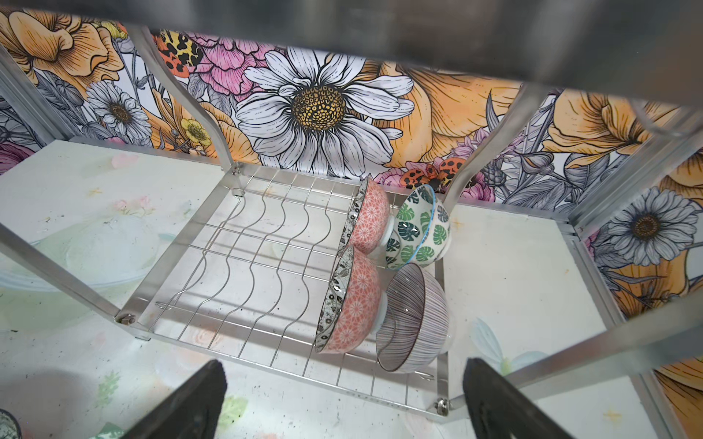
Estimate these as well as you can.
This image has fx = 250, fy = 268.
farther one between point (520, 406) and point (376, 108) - point (376, 108)
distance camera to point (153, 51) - 26cm
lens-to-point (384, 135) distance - 47cm
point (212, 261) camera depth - 40cm
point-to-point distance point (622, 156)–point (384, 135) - 41cm
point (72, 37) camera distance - 44cm
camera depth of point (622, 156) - 43cm
